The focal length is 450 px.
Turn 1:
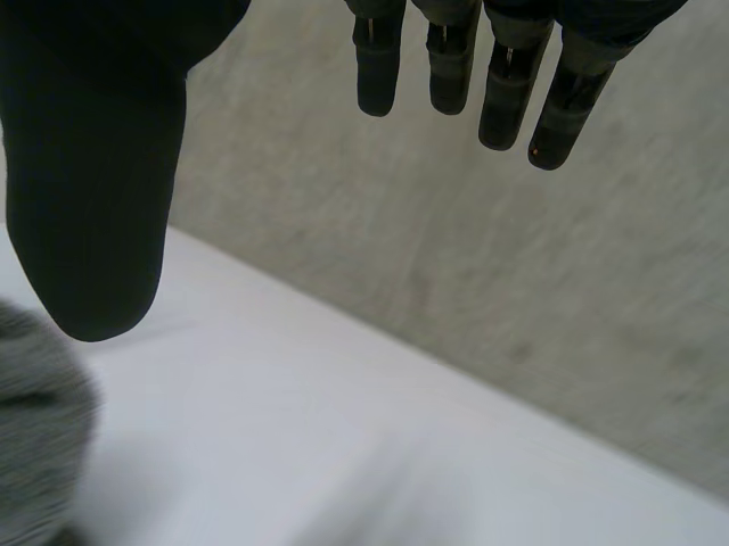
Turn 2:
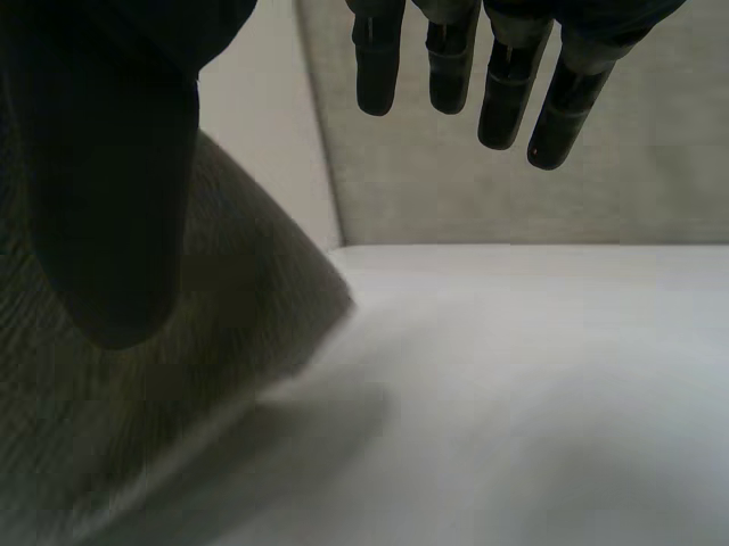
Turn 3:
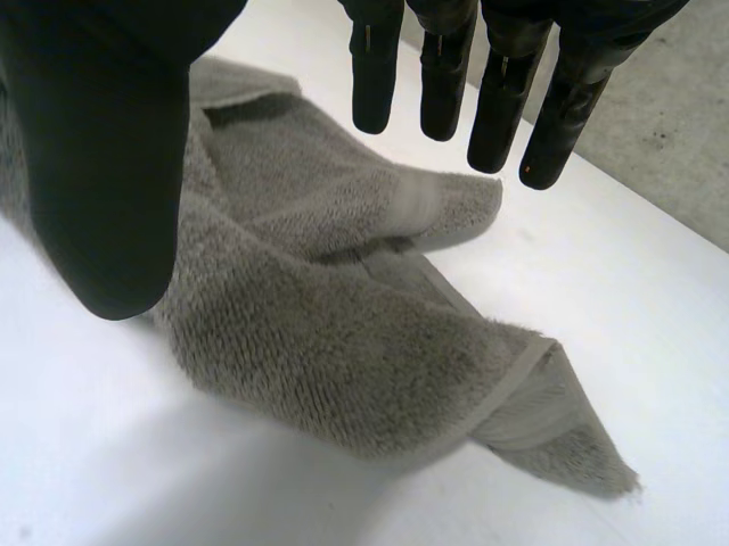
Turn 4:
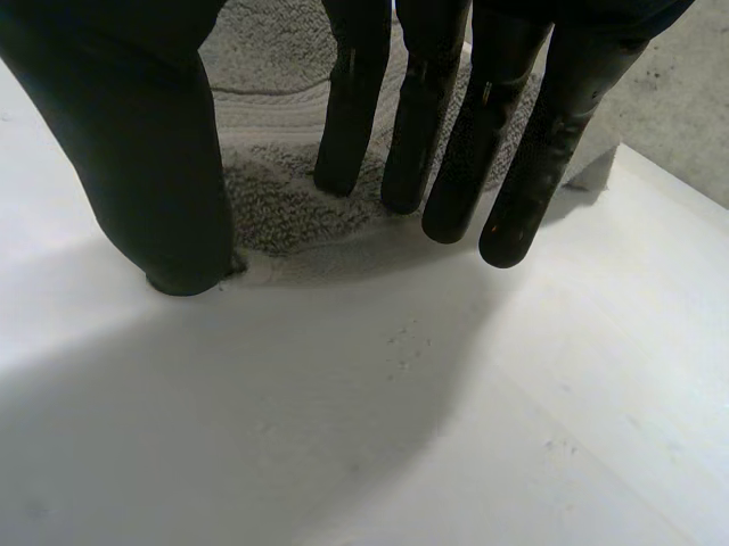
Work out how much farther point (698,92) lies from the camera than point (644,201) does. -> Around 8.4 centimeters
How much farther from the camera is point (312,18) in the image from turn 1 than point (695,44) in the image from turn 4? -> 26.5 centimeters
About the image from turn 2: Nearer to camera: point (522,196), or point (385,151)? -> Point (522,196)
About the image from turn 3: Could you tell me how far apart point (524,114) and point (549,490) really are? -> Around 58.2 centimeters
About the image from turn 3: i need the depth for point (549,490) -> Around 27.7 centimeters
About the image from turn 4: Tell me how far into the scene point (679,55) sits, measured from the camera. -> Around 50.4 centimeters
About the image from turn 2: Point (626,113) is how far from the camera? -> Around 53.9 centimeters
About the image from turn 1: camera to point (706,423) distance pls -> Around 57.5 centimeters
